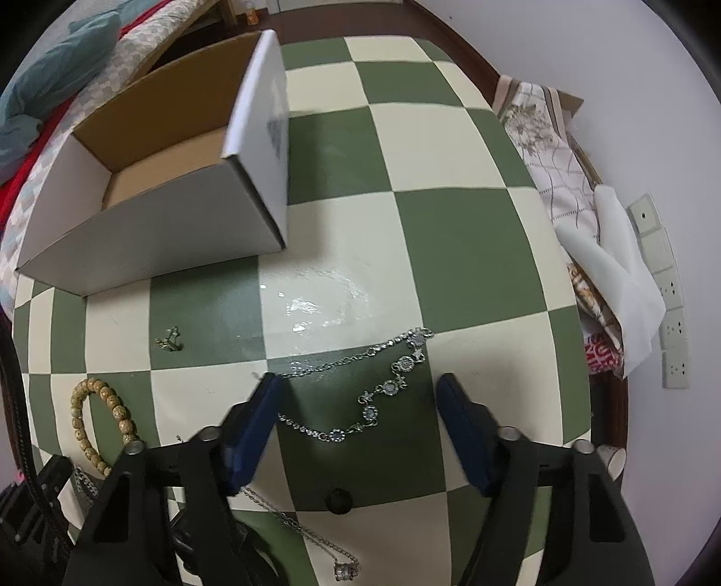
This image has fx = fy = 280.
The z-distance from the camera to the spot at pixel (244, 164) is 75 mm.
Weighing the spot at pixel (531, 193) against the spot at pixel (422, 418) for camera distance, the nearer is the spot at pixel (422, 418).
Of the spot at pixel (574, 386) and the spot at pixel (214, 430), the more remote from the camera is the spot at pixel (574, 386).
